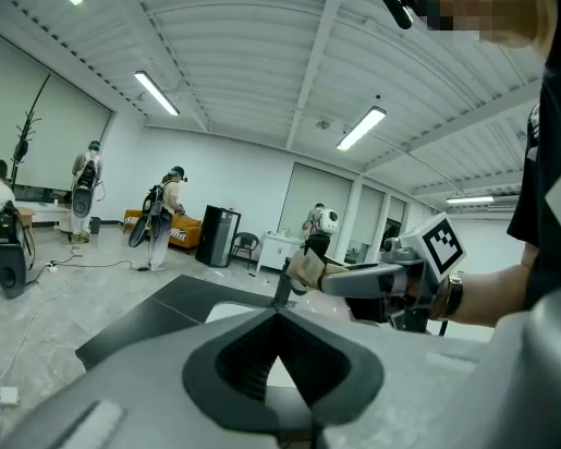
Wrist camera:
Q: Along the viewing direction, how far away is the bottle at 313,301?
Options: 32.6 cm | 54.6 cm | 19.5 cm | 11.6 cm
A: 19.5 cm
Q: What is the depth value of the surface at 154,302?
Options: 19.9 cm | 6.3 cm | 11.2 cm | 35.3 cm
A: 35.3 cm
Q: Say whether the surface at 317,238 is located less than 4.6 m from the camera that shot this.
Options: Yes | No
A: Yes
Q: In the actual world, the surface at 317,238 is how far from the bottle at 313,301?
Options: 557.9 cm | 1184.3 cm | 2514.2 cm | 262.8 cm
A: 262.8 cm
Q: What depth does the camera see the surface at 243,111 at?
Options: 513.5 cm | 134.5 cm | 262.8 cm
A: 262.8 cm
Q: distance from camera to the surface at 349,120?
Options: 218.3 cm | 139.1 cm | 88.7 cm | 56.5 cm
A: 218.3 cm
